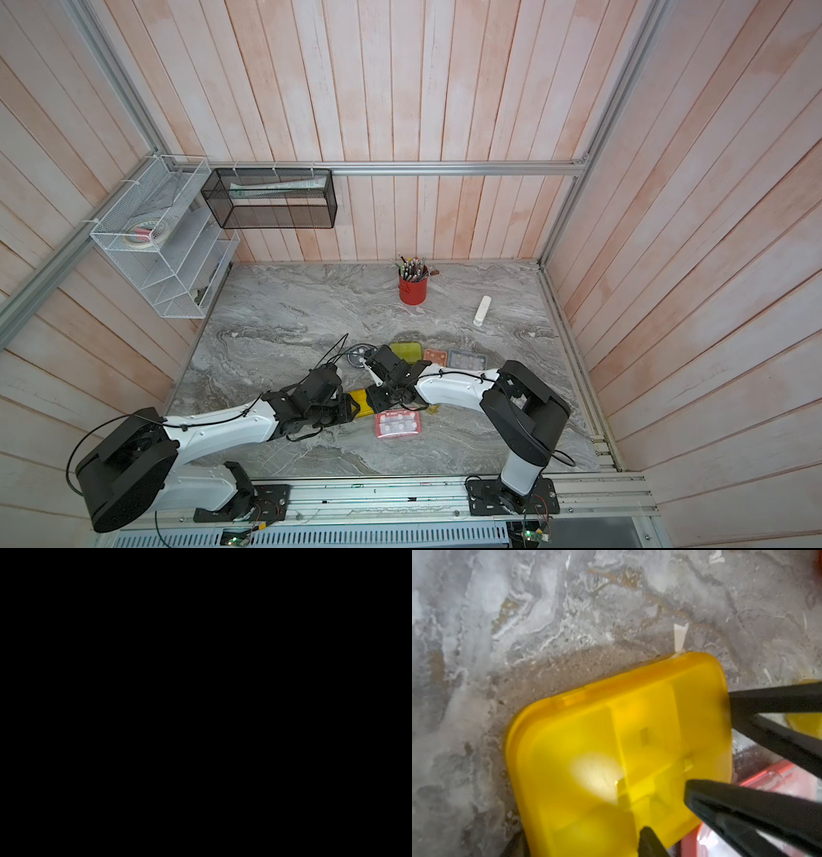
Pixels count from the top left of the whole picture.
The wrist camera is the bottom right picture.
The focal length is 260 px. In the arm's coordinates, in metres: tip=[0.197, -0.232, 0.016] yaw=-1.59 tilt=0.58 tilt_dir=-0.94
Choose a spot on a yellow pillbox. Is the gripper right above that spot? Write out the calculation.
Yellow pillbox: pixel (603, 762)
Spot straight below the gripper: (582, 840)
Gap right in the picture ≈ 0.003 m
Gap up in the picture ≈ 0.030 m
Picture right, in the arm's axes = (cos(yaw), sin(yaw)) = (cos(-1.59), sin(-1.59)) = (-0.019, -1.000)
Picture up, in the arm's axes = (-sin(yaw), cos(yaw)) = (1.000, -0.019)
Move = gap right * picture right + gap up * picture up = 0.003 * (-0.019, -1.000) + 0.030 * (1.000, -0.019) = (0.030, -0.004) m
New position = tip + move = (0.197, -0.232) + (0.030, -0.004) = (0.227, -0.236) m
Length of the move = sqrt(0.030^2 + (-0.004)^2) = 0.030 m
Lined up (within 0.02 m)? 0.030 >= 0.02, so no
